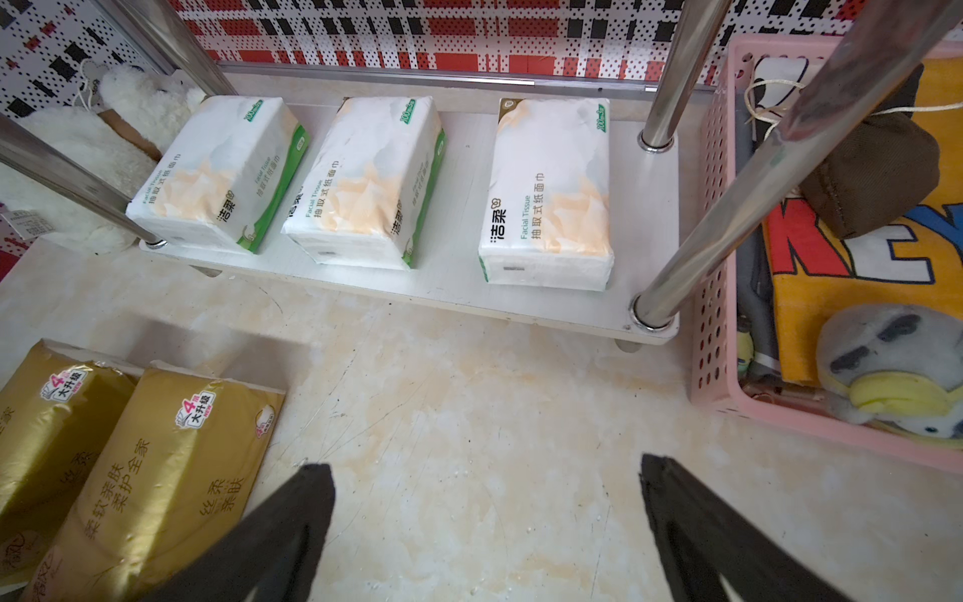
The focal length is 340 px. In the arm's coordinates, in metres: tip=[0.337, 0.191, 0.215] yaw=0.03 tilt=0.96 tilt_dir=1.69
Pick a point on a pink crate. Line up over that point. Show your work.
Pink crate: pixel (717, 392)
Spot straight below the gripper: (516, 489)
Gap right in the image ~ 0.144 m
Gap up in the image ~ 0.057 m
Image right, in the arm's axes = (cos(yaw), sin(yaw)) = (cos(0.03), sin(0.03)) = (1.000, 0.030)
Image up, in the arm's axes = (-sin(yaw), cos(yaw)) = (-0.030, 1.000)
Move = gap right * image right + gap up * image up = 0.144 * (1.000, 0.030) + 0.057 * (-0.030, 1.000) = (0.142, 0.061) m
Target = tip + move = (0.337, 0.191) + (0.142, 0.061) = (0.479, 0.252) m
Distance to move = sqrt(0.142**2 + 0.061**2) = 0.155 m
Lined up already (within 0.02 m)? 0.155 >= 0.02, so no
